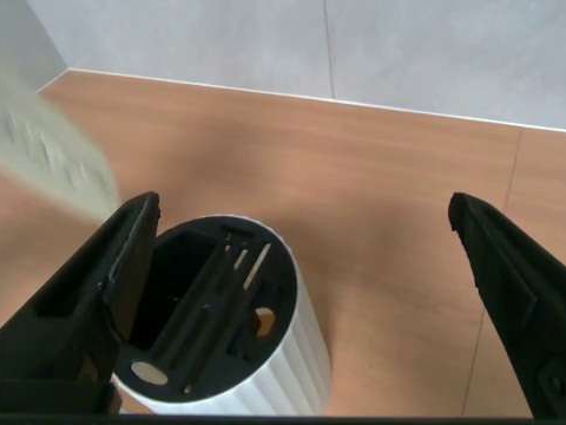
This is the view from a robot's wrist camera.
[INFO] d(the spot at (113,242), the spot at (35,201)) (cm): 75.2
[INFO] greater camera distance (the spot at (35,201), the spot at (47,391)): spot at (35,201)
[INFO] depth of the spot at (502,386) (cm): 38.7
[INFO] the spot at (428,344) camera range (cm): 42.6
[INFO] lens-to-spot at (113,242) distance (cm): 9.2
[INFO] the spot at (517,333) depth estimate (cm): 8.9
